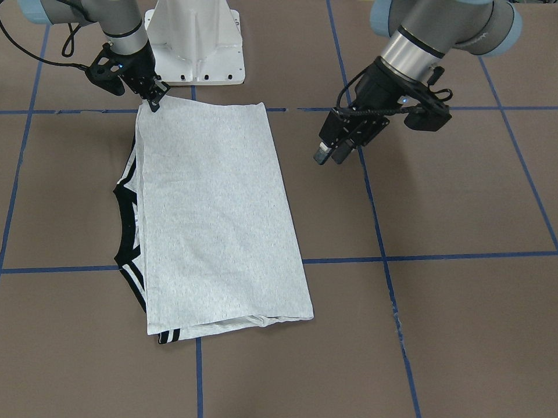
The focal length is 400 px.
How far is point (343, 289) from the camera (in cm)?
82.4
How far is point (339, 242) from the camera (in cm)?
86.9
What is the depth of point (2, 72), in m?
1.019
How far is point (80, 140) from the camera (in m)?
0.951
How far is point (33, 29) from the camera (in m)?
1.083
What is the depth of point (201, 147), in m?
0.930
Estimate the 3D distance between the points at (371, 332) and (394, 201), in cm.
30.9
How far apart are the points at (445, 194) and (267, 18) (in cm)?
67.6
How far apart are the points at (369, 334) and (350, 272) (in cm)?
12.8
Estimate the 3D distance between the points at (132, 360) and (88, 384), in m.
0.087
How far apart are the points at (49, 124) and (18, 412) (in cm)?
62.3
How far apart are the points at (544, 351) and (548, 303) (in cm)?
10.6
